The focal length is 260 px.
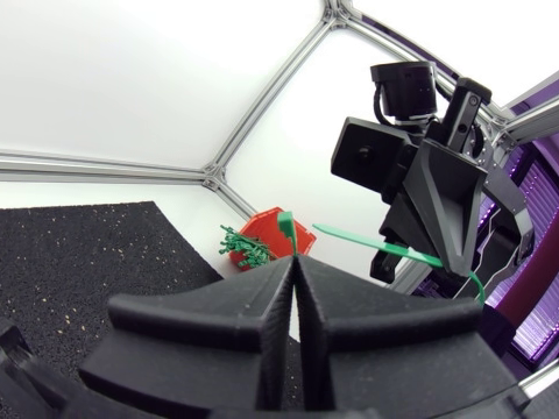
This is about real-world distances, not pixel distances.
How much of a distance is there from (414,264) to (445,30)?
0.699 metres

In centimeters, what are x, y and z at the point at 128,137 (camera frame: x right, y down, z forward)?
(-34.9, -15.7, 52.0)

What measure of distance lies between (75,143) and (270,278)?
541 mm

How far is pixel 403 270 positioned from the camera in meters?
0.733

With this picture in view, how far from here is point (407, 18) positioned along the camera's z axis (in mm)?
559

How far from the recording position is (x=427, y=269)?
706 millimetres

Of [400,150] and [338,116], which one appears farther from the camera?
[338,116]

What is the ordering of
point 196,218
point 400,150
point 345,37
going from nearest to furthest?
point 400,150, point 196,218, point 345,37

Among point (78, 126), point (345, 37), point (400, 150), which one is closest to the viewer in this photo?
point (400, 150)

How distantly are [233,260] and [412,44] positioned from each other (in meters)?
0.864

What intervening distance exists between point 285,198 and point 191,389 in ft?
2.721

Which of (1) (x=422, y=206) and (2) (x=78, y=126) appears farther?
(2) (x=78, y=126)

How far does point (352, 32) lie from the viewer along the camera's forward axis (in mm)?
744

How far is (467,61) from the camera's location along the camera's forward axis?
52.1 centimetres

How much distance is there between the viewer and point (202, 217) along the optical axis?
2.246ft

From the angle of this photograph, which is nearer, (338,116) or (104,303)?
(104,303)

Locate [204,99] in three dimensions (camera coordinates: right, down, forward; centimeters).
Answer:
(-20.4, -29.0, 64.3)

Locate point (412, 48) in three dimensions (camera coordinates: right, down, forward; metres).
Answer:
(0.443, -0.535, 0.681)

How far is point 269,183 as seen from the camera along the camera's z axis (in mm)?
872

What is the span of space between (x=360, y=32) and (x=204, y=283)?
882 mm

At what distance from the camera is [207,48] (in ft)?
1.680

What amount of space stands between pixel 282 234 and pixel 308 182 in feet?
0.706

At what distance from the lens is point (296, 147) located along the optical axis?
0.836m
